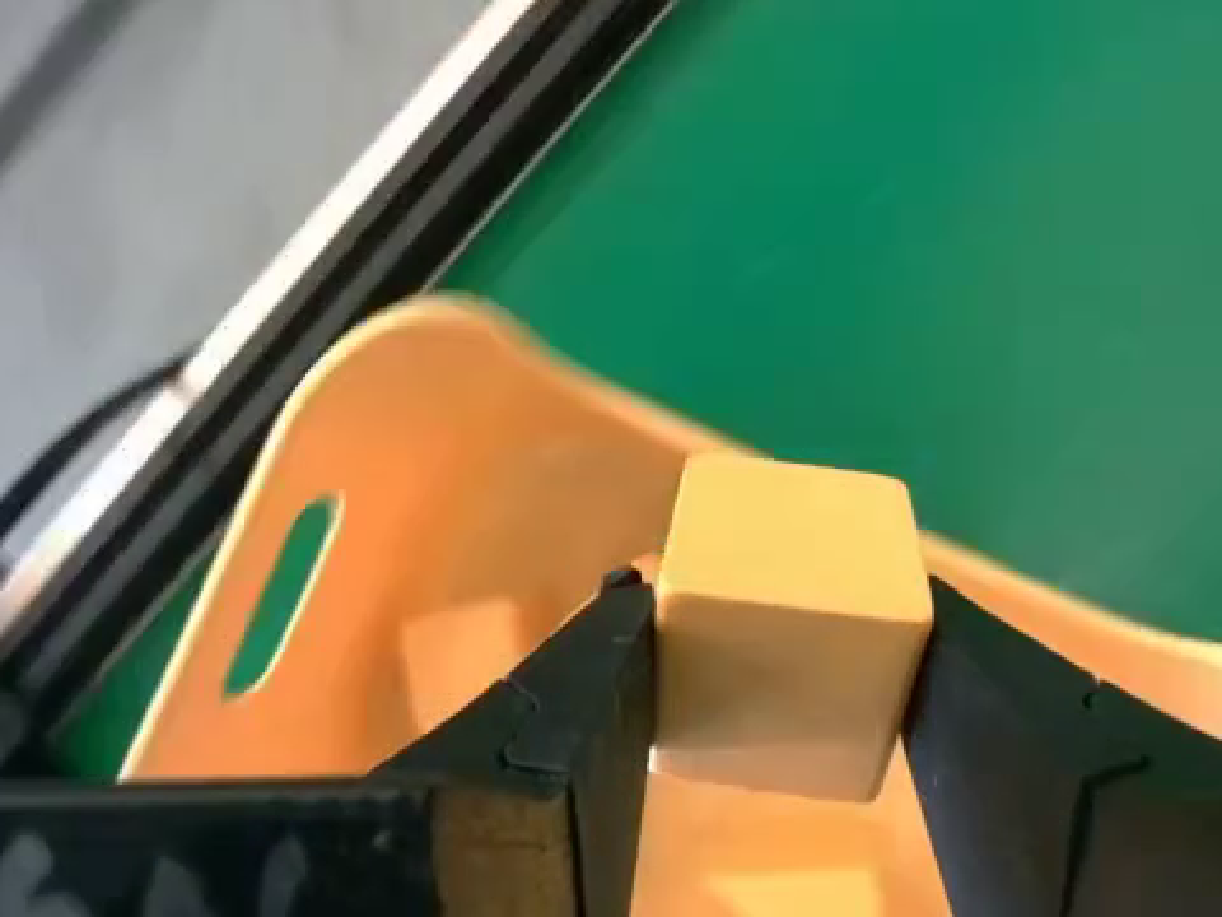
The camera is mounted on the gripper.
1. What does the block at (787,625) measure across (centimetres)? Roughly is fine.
3 cm.
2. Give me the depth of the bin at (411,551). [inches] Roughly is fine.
8 in.
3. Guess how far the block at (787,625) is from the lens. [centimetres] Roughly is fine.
9 cm.
